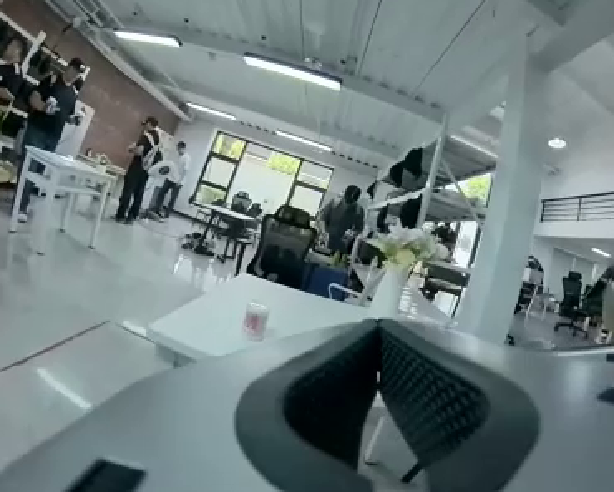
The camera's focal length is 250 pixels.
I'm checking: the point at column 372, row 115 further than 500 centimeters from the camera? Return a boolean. False
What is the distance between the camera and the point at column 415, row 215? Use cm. Somewhere near 153.2 centimeters.
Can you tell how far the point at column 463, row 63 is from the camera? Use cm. 169.5 centimeters or so.
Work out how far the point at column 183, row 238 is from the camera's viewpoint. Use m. 3.929 meters.
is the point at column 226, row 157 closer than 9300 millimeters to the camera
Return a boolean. True
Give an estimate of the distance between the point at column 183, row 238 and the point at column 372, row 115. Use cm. Around 357.9 centimeters, point to point.
